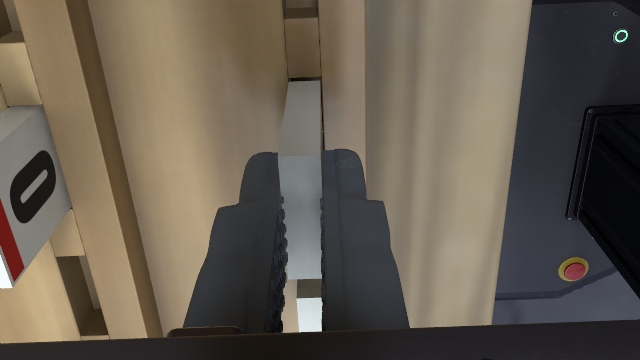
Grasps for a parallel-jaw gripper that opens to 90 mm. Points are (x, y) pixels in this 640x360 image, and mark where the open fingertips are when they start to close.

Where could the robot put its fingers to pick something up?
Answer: [[556, 278], [590, 261]]

